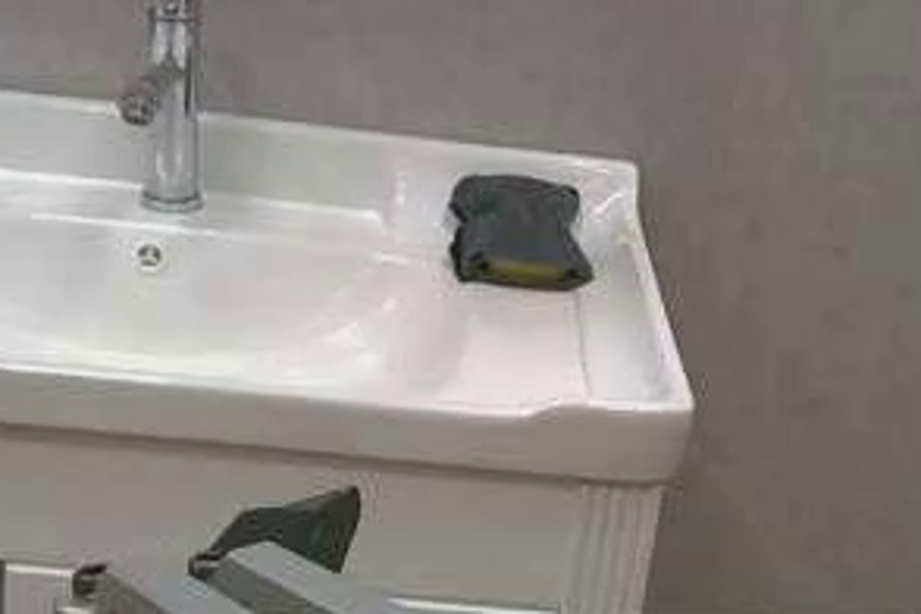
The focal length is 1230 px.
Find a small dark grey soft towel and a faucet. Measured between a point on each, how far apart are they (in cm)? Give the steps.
Small dark grey soft towel: pixel (515, 239), depth ~ 93.7 cm
Faucet: pixel (158, 98), depth ~ 95.5 cm
Difference across the image ~ 30.1 cm
Depth difference = 95.5 - 93.7 = 1.8 cm
Total distance = sqrt(difference across the image**2 + depth difference**2) = sqrt(30.1**2 + 1.8**2) = 30.2 cm
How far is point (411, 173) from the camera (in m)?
1.053
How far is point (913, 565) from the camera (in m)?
1.216
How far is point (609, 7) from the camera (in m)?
1.051
